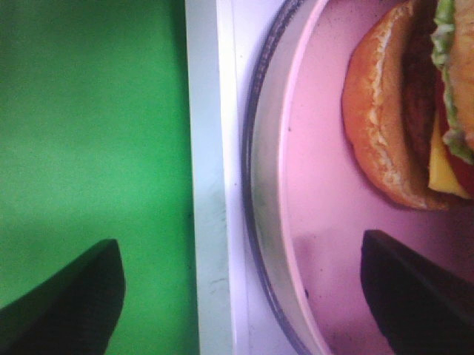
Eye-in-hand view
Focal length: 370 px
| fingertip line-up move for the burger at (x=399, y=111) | 2.8 in to the right and 1.6 in up. |
